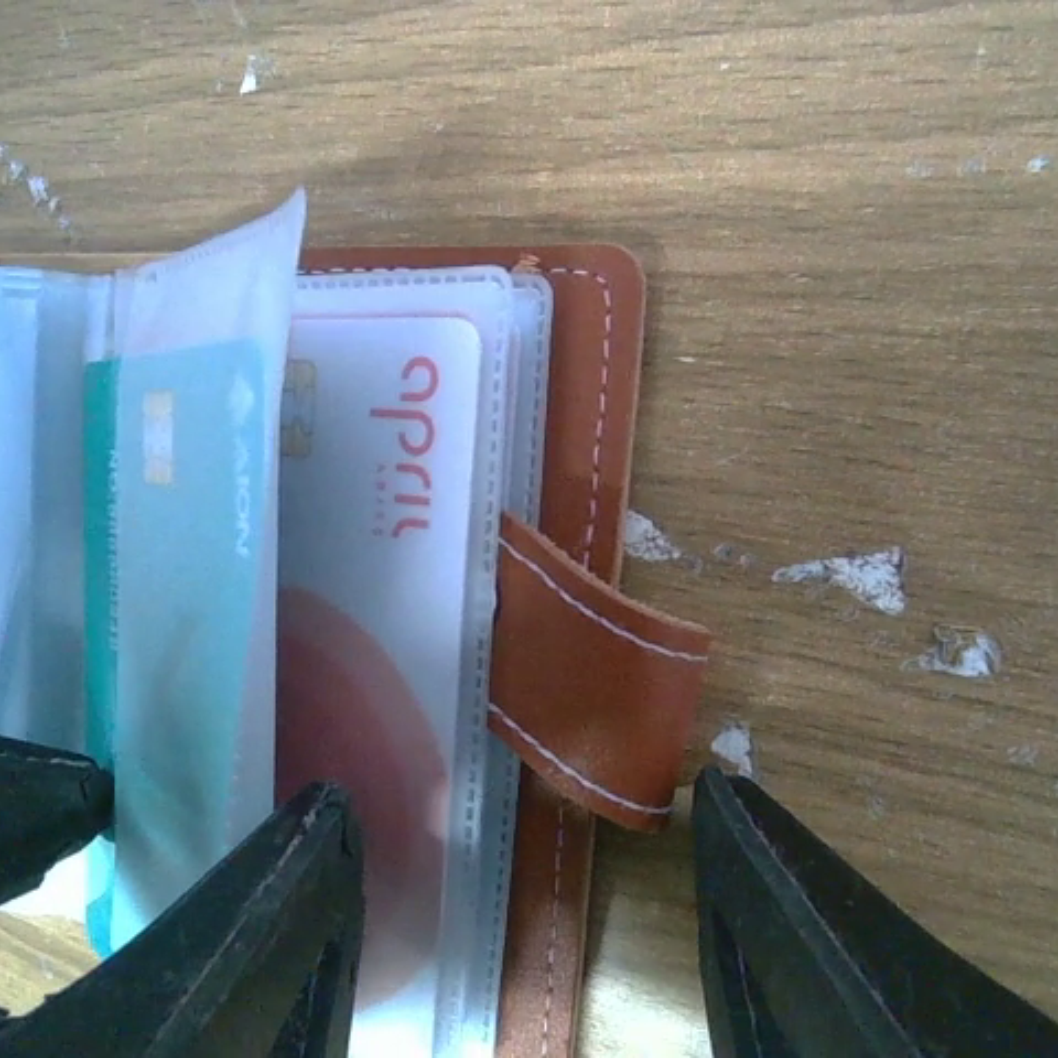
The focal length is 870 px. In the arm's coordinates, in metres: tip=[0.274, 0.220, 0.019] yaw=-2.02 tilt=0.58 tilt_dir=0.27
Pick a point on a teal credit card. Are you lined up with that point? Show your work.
Teal credit card: at (175, 428)
Spot straight below the gripper: (546, 813)
Offset right in the picture ≈ -0.040 m
Offset up in the picture ≈ 0.045 m
Picture right, in the arm's axes = (cos(yaw), sin(yaw)) = (cos(-2.02), sin(-2.02)) = (-0.434, -0.901)
Picture up, in the arm's axes = (-sin(yaw), cos(yaw)) = (0.901, -0.434)
Move = offset right * picture right + offset up * picture up = -0.040 * (-0.434, -0.901) + 0.045 * (0.901, -0.434) = (0.058, 0.017) m
Target = tip + move = (0.274, 0.220) + (0.058, 0.017) = (0.332, 0.237) m
Length of the move = sqrt(0.058^2 + 0.017^2) = 0.060 m
Lined up (within 0.02 m)? 0.060 >= 0.02, so no
